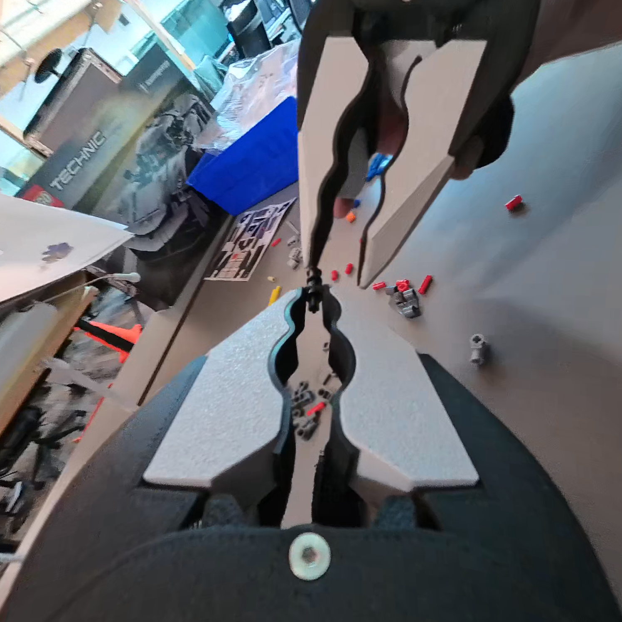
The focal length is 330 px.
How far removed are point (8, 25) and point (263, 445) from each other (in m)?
8.004

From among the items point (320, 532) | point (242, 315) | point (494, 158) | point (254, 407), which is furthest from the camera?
point (242, 315)

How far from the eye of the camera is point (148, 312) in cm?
346.6

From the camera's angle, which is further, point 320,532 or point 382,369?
point 382,369

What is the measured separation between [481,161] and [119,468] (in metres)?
0.185

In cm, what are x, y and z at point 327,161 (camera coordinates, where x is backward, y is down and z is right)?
(-15.5, -6.7, 0.8)

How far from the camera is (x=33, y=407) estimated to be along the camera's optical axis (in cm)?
266.1

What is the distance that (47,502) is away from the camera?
48.9 centimetres

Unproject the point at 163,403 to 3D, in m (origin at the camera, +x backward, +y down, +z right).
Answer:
(-0.079, 0.022, -0.035)

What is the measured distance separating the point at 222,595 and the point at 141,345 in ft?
2.088

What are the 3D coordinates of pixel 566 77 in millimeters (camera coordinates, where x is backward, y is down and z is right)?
(-276, -187, 205)

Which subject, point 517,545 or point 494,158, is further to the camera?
point 494,158

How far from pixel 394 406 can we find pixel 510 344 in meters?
0.142

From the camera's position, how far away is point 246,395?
0.264ft

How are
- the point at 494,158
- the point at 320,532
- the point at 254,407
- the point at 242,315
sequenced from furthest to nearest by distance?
the point at 242,315 → the point at 494,158 → the point at 254,407 → the point at 320,532

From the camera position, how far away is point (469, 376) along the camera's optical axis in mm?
190

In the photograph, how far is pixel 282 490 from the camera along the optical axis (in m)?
0.224

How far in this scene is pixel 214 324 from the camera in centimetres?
45.1

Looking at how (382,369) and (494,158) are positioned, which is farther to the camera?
(494,158)

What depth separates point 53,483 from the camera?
2701 mm

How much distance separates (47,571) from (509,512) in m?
0.075

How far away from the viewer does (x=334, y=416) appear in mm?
75
